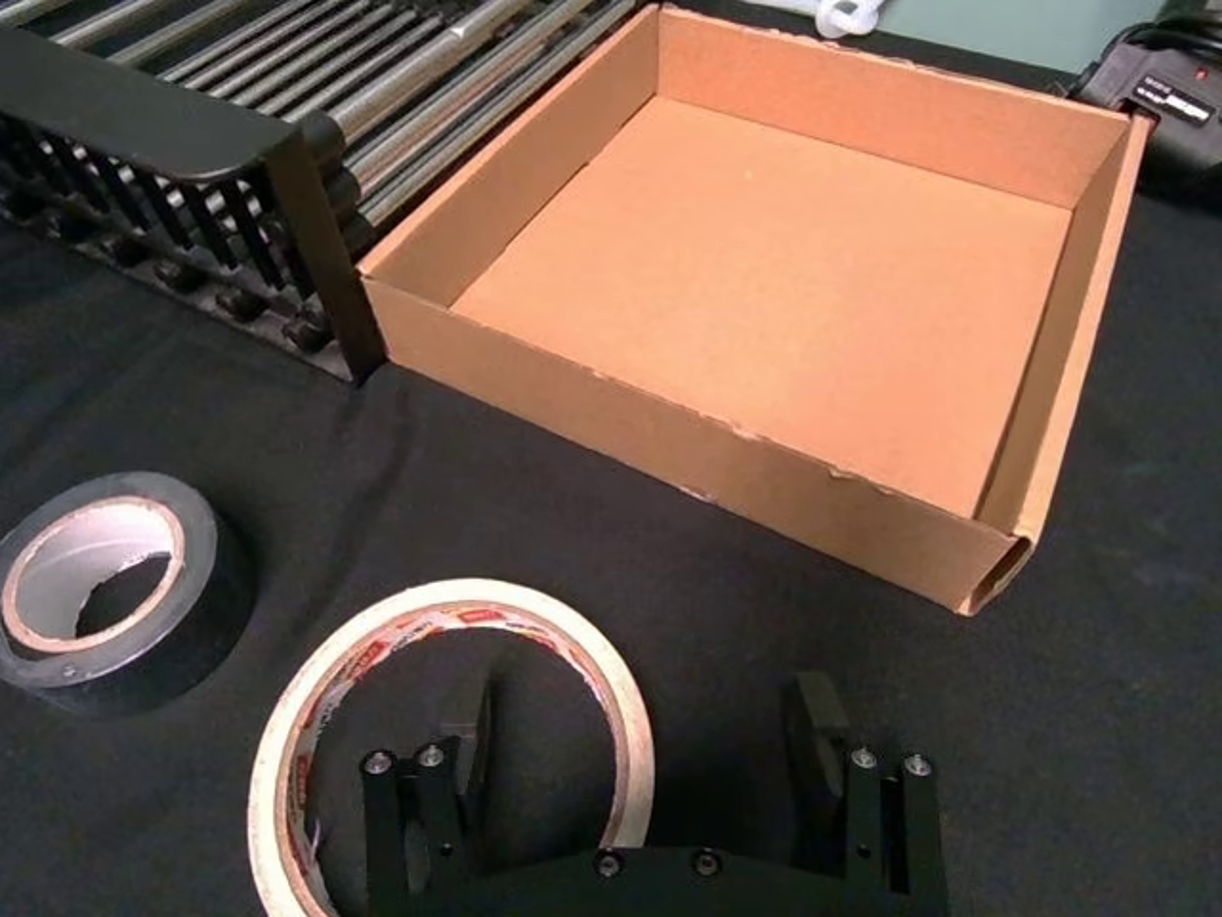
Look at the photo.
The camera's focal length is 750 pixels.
Prompt: In this picture, how far from the camera is the brown box at (x=688, y=457)?
Response: About 20.7 cm from the camera.

Prompt: Before I do anything, I need to know how wide the brown box at (x=688, y=457) is.
Response: Probably around 19.9 cm.

Prompt: depth from camera for the black box at (x=178, y=128)
Response: I'd estimate 18.6 cm.

Prompt: what depth is the silver tape at (x=201, y=566) at
Response: I'd estimate 18.5 cm.

